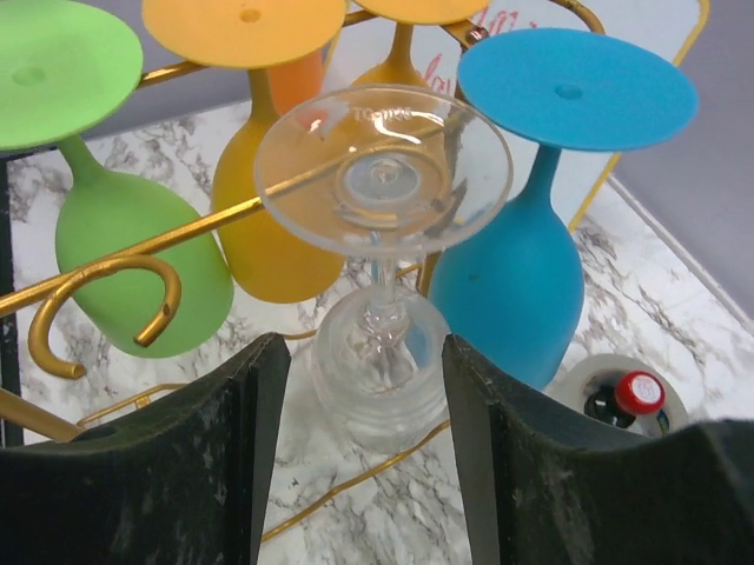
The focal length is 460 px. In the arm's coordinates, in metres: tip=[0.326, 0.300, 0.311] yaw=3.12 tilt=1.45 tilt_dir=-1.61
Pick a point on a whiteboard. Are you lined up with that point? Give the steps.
Whiteboard: pixel (666, 26)
Spot straight below the gripper: (362, 346)
Offset right in the picture ≈ 0.261 m
Offset up in the picture ≈ 0.337 m
Picture right, in the arm's axes = (cos(yaw), sin(yaw)) = (cos(3.12), sin(3.12)) = (-1.000, 0.022)
Picture up, in the arm's axes = (-sin(yaw), cos(yaw)) = (-0.022, -1.000)
Move = offset right × picture right + offset up × picture up = 0.261 × (-1.000, 0.022) + 0.337 × (-0.022, -1.000) = (-0.268, -0.331) m
Goal = tip + move = (0.326, 0.300) + (-0.268, -0.331) = (0.058, -0.031) m
Distance to move = √((-0.268)² + (-0.331)²) = 0.426 m
Lined up (within 0.02 m)? 0.426 ≥ 0.02, so no
